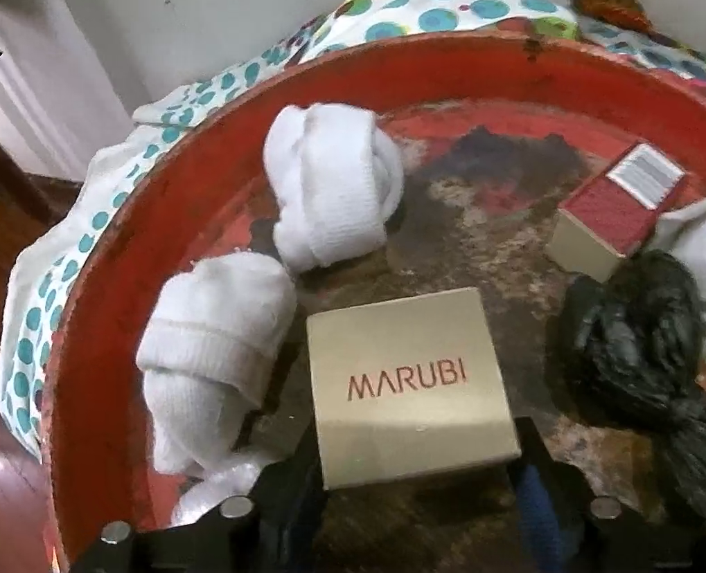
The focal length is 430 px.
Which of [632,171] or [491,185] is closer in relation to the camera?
[632,171]

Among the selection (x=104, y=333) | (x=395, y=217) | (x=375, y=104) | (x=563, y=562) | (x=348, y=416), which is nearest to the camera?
(x=563, y=562)

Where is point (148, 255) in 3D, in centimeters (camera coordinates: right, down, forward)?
(-8.6, -1.4, 16.3)

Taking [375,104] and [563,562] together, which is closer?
[563,562]

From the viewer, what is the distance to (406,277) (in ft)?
0.52

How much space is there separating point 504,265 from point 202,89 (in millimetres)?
502

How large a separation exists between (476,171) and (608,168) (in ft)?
0.20

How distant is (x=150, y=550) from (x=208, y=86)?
1.795 ft

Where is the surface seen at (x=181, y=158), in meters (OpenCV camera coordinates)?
(-0.075, -0.055, 0.166)

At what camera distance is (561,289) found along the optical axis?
143 mm

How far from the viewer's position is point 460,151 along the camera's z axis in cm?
18.5

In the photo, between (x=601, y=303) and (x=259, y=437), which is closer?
(x=601, y=303)

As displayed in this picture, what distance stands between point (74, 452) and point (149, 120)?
518 millimetres

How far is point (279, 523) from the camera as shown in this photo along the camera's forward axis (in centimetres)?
7.2

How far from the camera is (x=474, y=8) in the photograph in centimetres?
22.1

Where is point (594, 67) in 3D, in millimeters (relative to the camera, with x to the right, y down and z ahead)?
(112, -110, 163)

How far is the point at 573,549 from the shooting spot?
0.188 ft

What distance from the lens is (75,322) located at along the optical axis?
0.433 feet

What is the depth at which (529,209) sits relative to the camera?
0.16m

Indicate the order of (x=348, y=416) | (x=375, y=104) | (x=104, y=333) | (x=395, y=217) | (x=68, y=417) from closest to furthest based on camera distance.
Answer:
1. (x=348, y=416)
2. (x=68, y=417)
3. (x=104, y=333)
4. (x=395, y=217)
5. (x=375, y=104)

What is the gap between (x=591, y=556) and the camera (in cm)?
5.5

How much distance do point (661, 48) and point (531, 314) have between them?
0.27 metres

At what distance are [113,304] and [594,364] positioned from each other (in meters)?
0.17
